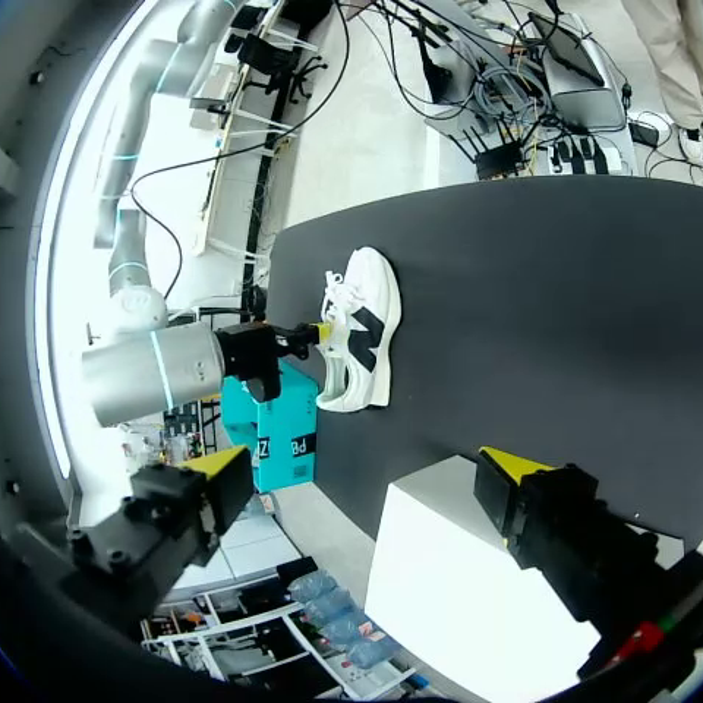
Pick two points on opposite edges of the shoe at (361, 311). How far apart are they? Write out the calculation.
Physical size ≈ 28.2 cm
Opposite edges: (351, 410), (368, 247)
Apparent size = √((368 - 351)² + (410 - 247)²) = 164 px
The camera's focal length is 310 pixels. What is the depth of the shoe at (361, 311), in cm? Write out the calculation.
Depth = focal length × physical size / apparent size = 310 × 28.2 / 164 = 53.3 cm
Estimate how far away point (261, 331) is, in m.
0.389
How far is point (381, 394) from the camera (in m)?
0.538
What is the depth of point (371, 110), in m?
1.761
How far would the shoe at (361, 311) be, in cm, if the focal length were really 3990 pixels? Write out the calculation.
Depth = focal length × physical size / apparent size = 3990 × 28.2 / 164 = 686.1 cm
